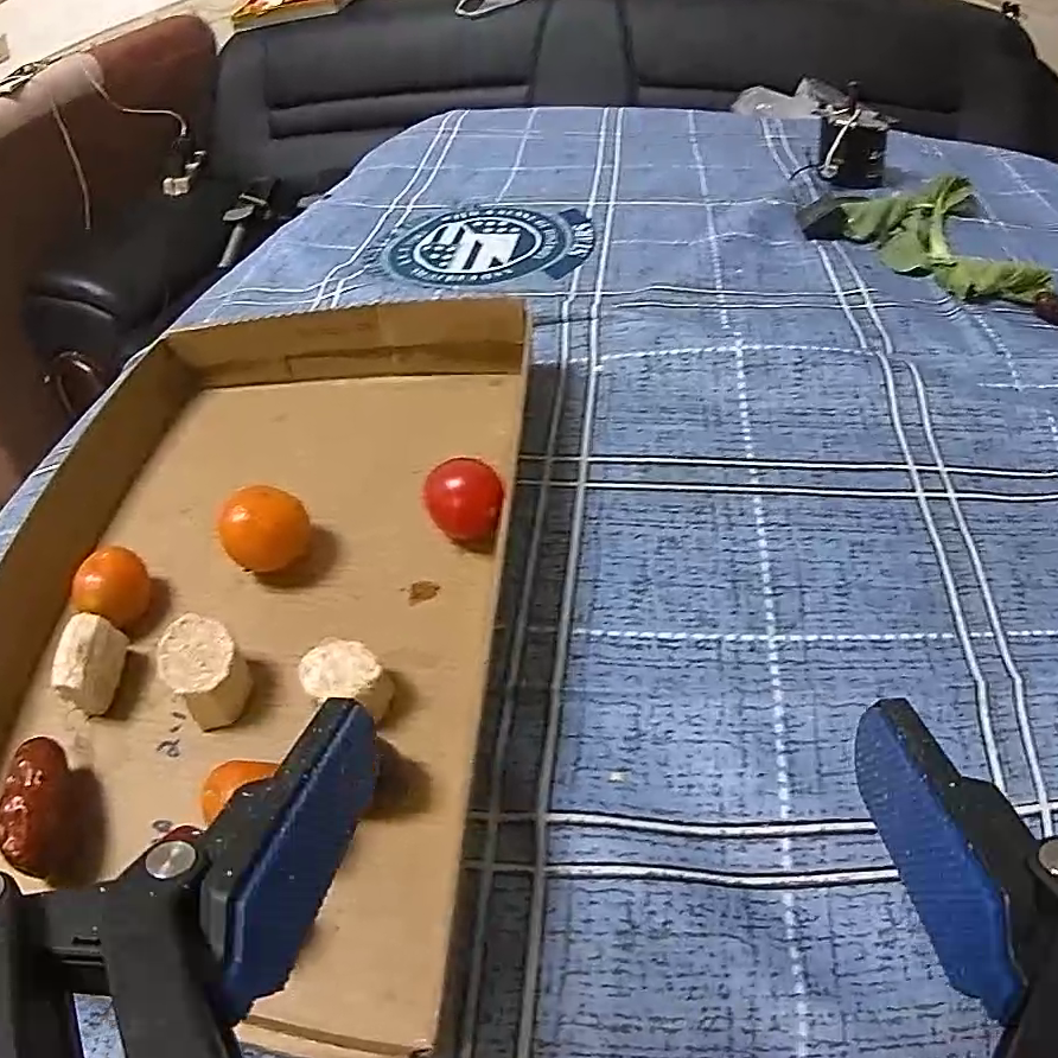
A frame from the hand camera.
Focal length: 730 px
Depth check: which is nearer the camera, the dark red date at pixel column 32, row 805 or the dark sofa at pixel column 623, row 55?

the dark red date

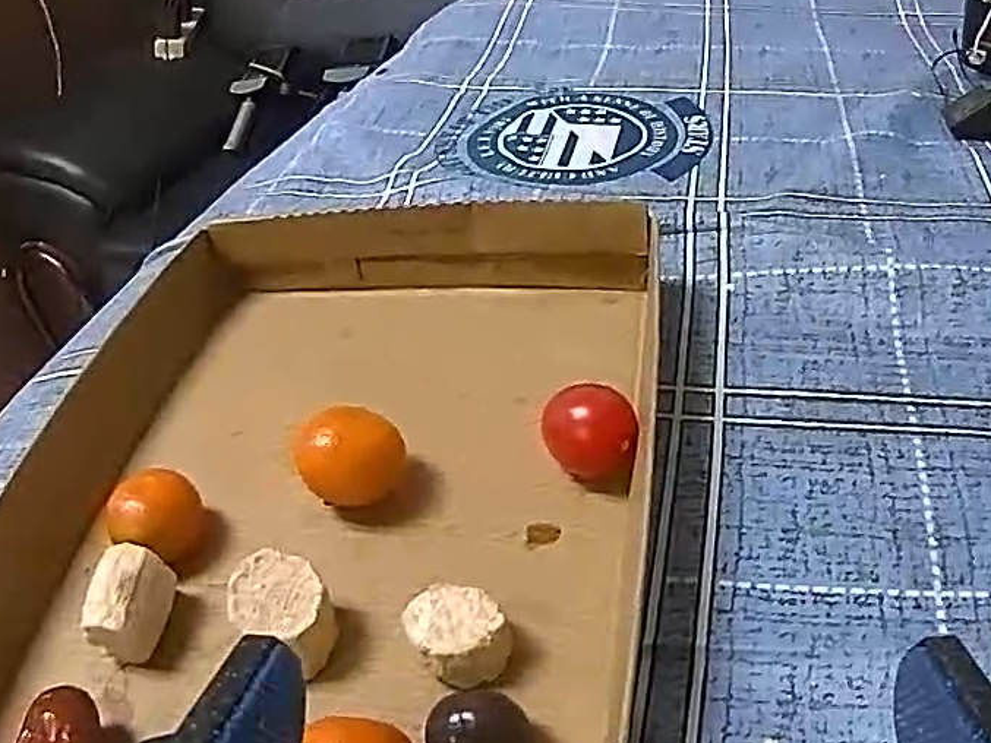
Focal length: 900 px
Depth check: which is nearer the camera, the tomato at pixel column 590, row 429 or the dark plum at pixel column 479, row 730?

the dark plum

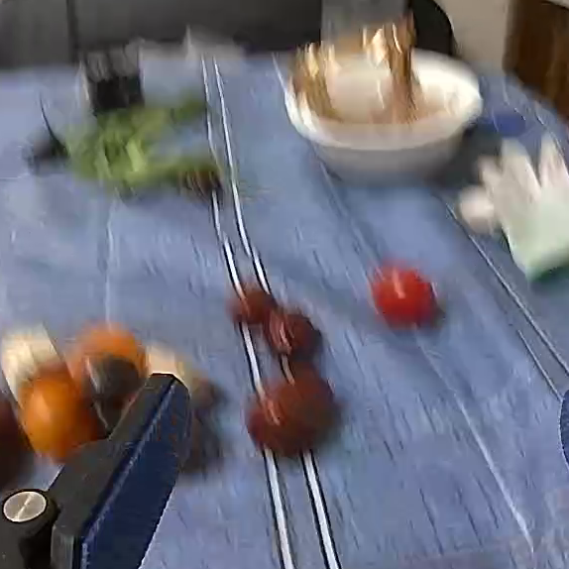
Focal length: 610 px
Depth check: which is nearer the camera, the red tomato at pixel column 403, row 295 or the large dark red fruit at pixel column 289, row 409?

the large dark red fruit

